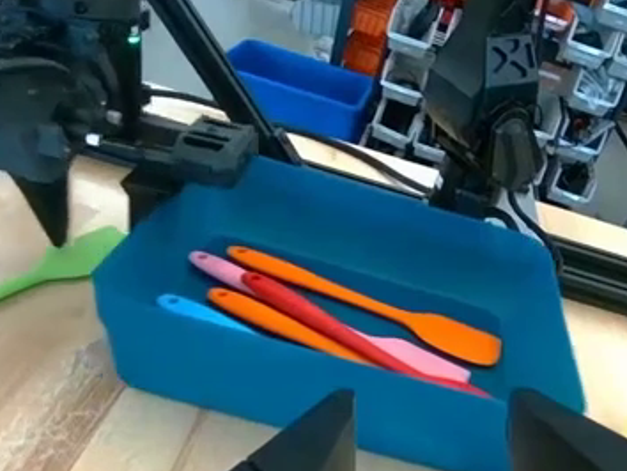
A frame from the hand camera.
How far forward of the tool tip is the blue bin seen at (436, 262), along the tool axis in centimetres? around 32.9 cm
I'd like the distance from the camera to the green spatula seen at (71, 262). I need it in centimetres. around 37.0 cm
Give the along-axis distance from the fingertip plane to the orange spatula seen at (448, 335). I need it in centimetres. around 27.5 cm
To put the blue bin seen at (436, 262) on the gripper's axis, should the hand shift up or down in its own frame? down
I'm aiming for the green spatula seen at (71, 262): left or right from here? left
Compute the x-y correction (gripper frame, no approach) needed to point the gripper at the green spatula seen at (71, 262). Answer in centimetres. left 20.9 cm, then down 4.4 cm
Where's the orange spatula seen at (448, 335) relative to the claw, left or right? right
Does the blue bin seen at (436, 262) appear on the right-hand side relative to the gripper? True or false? true
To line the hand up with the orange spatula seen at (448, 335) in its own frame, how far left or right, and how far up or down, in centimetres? right 4.1 cm, then down 10.1 cm
